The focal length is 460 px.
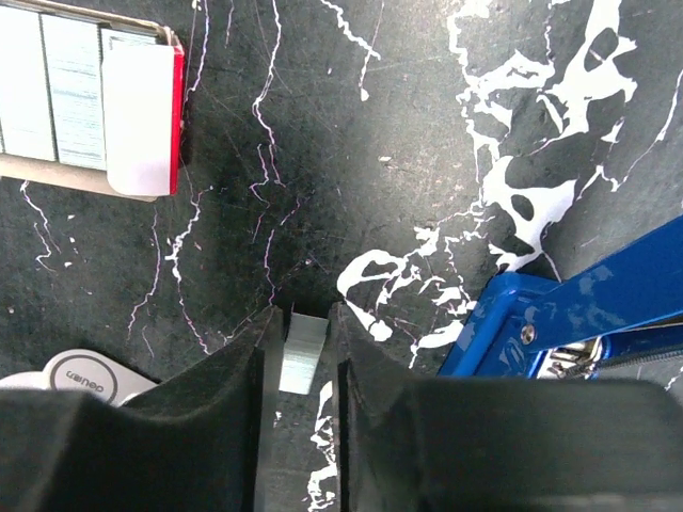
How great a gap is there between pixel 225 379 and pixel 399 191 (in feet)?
0.233

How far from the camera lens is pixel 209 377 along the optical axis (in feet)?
0.285

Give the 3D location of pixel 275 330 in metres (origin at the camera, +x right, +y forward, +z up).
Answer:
(-0.020, 0.141, -0.023)

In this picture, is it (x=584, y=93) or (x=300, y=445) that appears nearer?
(x=584, y=93)

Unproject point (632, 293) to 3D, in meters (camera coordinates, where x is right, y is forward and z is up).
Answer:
(0.061, 0.099, -0.008)

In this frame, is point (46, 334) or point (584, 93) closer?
point (584, 93)

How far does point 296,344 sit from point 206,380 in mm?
69

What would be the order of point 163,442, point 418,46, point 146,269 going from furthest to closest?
point 146,269 > point 418,46 > point 163,442

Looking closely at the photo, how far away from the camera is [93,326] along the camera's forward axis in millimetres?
151

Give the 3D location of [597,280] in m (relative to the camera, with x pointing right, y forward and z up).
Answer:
(0.060, 0.109, -0.006)

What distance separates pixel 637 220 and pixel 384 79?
87mm

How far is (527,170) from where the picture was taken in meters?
0.129

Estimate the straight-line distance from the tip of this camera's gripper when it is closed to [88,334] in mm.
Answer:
74

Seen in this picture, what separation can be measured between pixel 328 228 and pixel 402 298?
0.113ft

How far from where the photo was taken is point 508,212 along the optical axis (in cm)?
13.5

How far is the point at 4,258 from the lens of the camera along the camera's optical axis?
137mm

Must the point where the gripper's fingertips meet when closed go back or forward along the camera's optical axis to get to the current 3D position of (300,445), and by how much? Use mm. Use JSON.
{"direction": "forward", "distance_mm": 36}

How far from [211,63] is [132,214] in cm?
4.9

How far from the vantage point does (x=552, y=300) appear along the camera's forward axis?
0.405ft

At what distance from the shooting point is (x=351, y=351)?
0.105 m

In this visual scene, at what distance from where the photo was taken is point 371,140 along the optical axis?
0.123 metres

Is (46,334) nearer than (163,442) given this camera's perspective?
No

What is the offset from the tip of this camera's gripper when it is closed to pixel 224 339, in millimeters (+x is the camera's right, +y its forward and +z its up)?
(-28, 7, -9)

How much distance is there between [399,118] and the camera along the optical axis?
121 mm

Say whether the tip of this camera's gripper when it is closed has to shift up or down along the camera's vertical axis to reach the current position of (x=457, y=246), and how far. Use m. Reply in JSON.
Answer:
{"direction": "up", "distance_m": 0.022}

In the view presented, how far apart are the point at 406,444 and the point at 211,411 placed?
4.1 cm

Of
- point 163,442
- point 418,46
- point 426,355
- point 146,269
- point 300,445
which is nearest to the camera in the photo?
point 163,442
